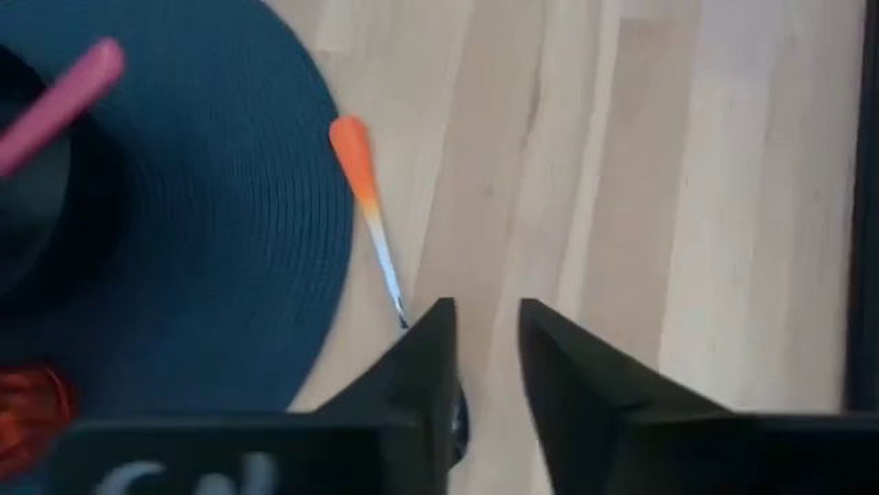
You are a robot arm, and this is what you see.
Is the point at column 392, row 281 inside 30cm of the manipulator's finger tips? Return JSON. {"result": true}
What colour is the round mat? The mat is dark blue.
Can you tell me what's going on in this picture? A black gripper is held over a utensil with a colourful handle on a wooden surface, beside a round mat with a dark container on it.
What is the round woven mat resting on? A wooden surface
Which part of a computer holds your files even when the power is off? The storage drive
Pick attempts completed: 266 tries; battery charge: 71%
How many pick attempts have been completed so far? 266 tries have been completed.
